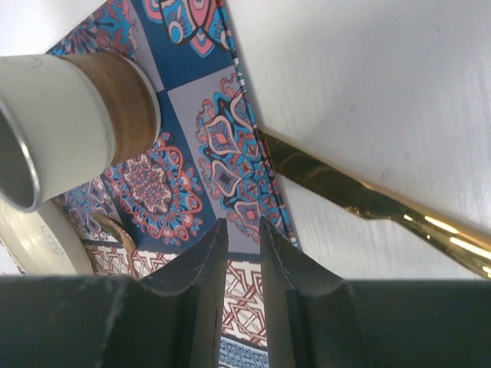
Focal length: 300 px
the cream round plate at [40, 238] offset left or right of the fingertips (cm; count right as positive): -28.5
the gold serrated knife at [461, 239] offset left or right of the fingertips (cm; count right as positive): 9.5
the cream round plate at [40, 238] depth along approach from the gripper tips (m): 0.126
